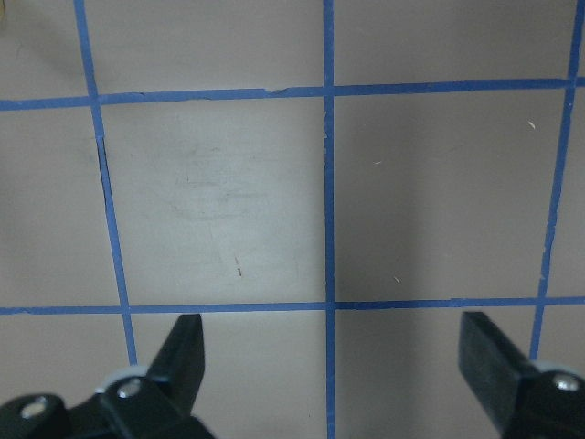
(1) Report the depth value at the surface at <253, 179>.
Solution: about 0.454 m
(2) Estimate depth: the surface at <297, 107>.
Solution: about 0.433 m
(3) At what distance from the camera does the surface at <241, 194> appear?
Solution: about 0.459 m
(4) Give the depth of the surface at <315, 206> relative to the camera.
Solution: about 0.461 m
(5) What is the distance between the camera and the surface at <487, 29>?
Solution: about 0.409 m
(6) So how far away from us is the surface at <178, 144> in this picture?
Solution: about 0.445 m
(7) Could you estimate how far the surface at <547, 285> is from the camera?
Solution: about 0.480 m
